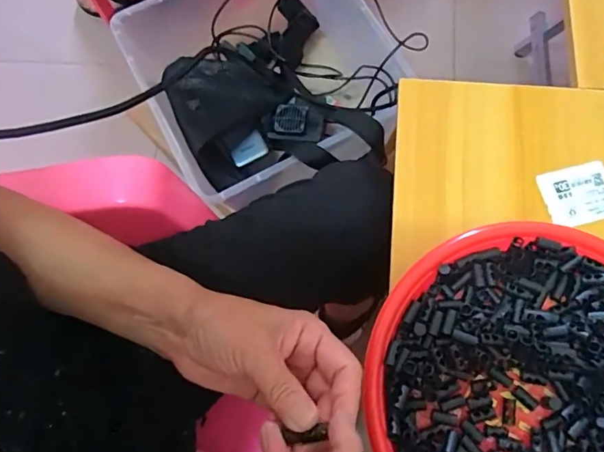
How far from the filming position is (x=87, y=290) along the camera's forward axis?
0.345 m

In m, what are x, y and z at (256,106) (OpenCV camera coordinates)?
(-0.061, -0.167, 0.679)

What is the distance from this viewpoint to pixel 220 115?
2.256 feet

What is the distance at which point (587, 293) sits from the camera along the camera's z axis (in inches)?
13.46

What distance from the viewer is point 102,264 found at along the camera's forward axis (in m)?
0.350

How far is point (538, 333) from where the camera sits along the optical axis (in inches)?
13.27

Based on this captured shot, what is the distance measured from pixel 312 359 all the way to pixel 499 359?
14.9 cm

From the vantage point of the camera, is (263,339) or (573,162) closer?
(263,339)

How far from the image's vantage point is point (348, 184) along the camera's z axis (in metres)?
0.463

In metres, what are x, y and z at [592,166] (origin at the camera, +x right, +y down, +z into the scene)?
(0.246, -0.050, 0.386)

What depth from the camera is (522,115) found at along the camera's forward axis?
406 millimetres

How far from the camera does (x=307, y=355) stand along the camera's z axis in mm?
298

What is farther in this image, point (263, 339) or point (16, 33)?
point (16, 33)

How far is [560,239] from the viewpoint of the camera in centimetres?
34.9

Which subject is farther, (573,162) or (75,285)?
(573,162)

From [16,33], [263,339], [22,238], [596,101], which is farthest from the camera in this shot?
[16,33]

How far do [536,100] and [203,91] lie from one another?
1.460 ft

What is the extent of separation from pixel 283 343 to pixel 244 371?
3.0 centimetres

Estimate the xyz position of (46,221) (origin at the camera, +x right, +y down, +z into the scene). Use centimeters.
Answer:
(-18.6, -0.3, 37.5)

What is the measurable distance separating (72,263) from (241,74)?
403mm

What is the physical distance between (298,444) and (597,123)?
1.182 ft

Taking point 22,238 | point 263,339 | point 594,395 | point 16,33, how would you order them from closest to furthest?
point 263,339, point 594,395, point 22,238, point 16,33

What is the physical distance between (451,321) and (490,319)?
29mm
